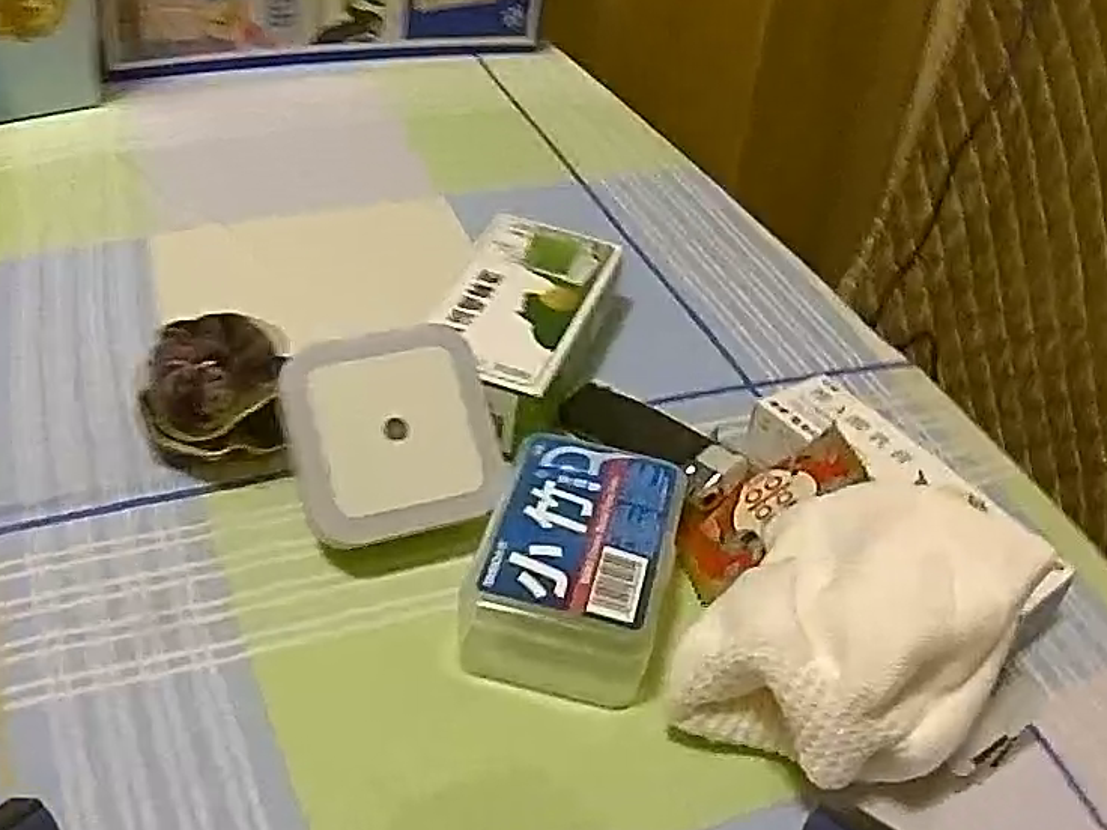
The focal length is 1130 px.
Want the white cloth @ (858,651) closer to the image centre? Push it from which side, right or left? right
To get the white cloth @ (858,651) more centred, should the arm rotate the camera a bit left? no
